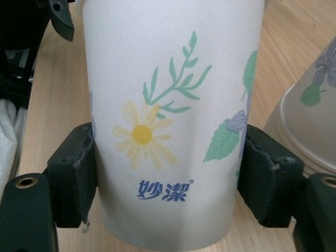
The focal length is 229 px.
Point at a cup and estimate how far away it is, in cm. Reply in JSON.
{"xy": [170, 115], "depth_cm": 6.2}
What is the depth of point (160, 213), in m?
0.073
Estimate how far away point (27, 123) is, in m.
0.280
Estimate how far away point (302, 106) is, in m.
0.119
